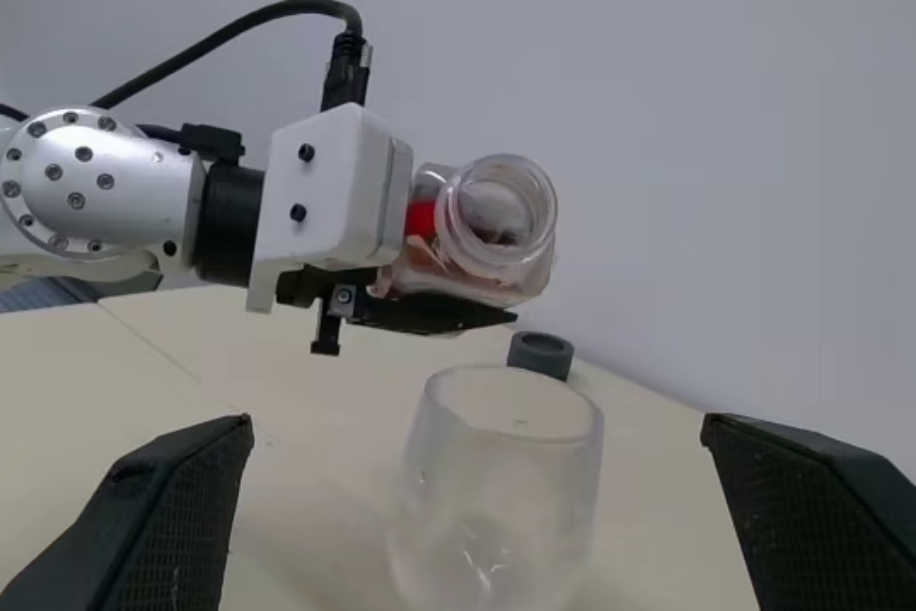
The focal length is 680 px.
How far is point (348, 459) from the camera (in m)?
0.481
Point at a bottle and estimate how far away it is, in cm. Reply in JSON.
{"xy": [481, 219], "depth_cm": 22.0}
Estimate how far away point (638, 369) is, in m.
0.680
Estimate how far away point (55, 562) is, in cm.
6.3
